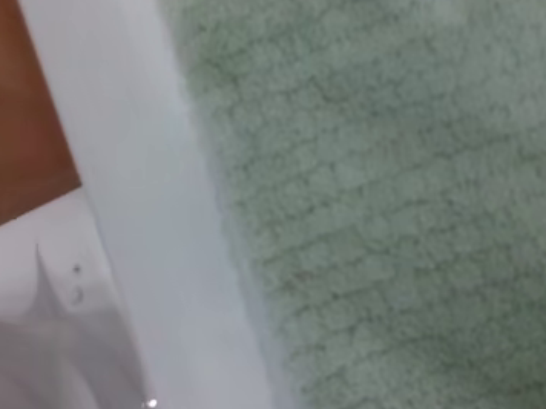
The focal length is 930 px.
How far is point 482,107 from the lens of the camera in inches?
10.16

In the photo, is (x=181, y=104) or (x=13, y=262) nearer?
(x=181, y=104)

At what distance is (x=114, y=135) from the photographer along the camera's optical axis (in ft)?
0.946

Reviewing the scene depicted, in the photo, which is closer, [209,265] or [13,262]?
[209,265]

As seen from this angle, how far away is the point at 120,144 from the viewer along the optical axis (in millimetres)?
287

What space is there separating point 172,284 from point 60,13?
3.72 inches

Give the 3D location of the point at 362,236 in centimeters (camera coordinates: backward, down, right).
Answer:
(-26.1, 0.9, 2.5)

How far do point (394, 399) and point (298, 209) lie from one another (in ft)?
0.196

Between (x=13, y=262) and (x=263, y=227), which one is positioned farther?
(x=13, y=262)

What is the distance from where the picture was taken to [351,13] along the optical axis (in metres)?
0.269

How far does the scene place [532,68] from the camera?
10.08 inches

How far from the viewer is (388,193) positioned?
260 millimetres

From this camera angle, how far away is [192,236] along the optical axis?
0.277m

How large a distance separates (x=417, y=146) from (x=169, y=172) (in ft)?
0.248

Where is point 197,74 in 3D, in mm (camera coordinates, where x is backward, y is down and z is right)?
(-281, -39, -23)

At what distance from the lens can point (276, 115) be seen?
0.889 ft

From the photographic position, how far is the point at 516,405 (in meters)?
0.246

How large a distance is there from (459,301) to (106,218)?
109 millimetres

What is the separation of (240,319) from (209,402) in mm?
25

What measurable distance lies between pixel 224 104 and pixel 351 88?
0.127ft

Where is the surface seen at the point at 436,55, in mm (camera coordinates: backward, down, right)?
(-263, -43, 47)
